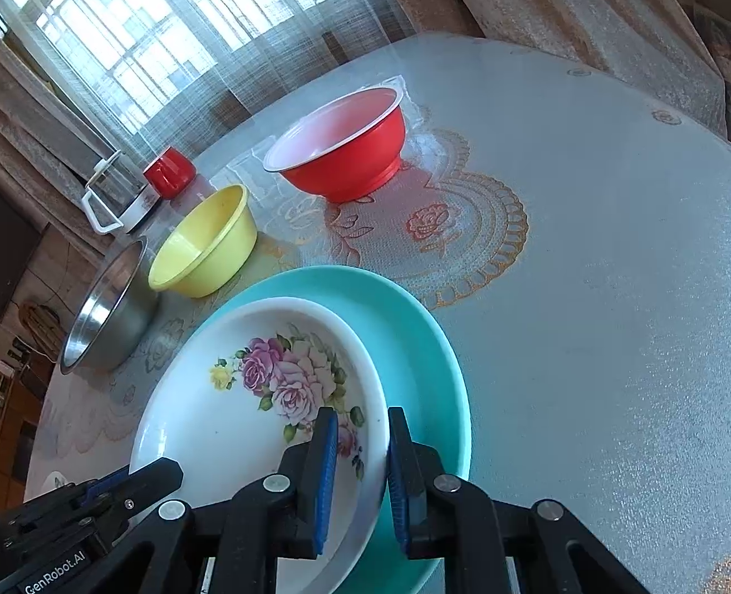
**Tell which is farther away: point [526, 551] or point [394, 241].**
point [394, 241]

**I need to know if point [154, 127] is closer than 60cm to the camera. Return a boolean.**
False

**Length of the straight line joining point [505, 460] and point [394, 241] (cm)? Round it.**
14

